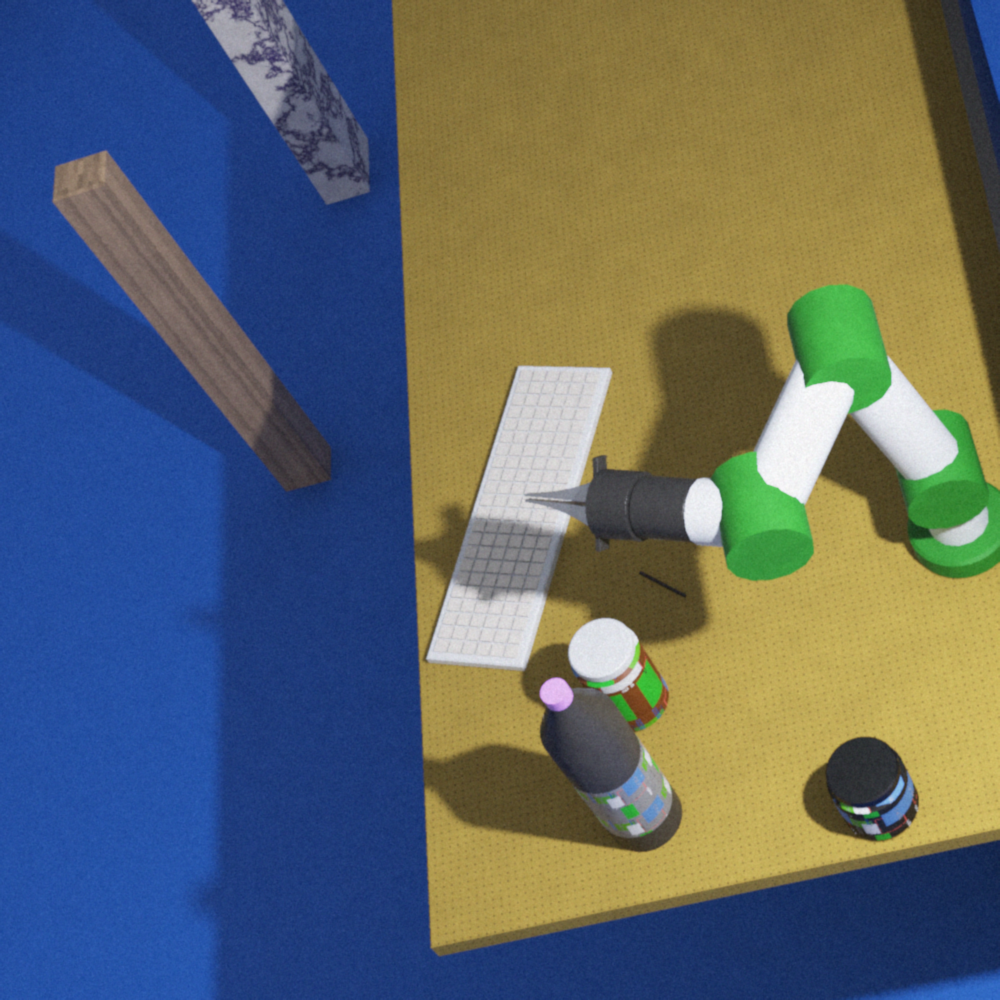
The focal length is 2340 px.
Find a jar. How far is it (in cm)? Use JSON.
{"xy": [871, 788], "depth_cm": 246.2}
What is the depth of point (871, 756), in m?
2.48
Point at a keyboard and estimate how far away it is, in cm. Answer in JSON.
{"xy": [513, 528], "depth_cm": 291.6}
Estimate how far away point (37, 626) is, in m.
4.15
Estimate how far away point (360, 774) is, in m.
3.74
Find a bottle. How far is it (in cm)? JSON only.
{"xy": [609, 766], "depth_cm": 246.7}
